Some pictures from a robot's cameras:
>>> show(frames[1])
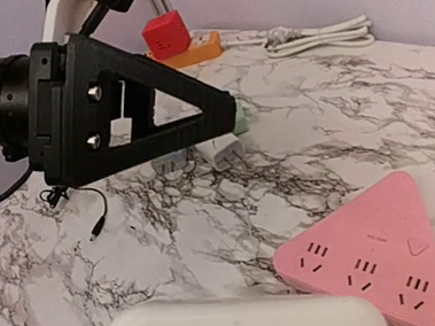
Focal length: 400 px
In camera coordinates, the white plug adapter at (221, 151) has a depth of 17 in.
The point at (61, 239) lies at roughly 19 in from the camera.
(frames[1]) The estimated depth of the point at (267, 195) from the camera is 16 in.
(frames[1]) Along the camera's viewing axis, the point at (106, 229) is 18 in out.
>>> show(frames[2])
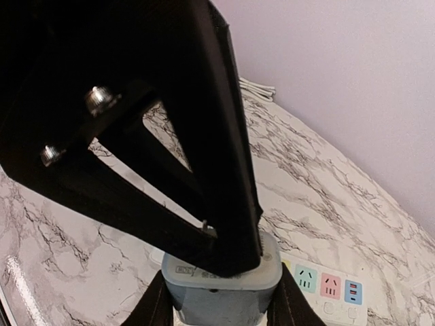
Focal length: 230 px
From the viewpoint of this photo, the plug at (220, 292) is 3 in away.
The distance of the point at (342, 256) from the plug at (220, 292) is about 14 in.
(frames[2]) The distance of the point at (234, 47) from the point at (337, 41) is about 13 in.
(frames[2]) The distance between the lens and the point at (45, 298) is 7 in.
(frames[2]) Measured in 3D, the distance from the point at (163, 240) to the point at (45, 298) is 10 in.
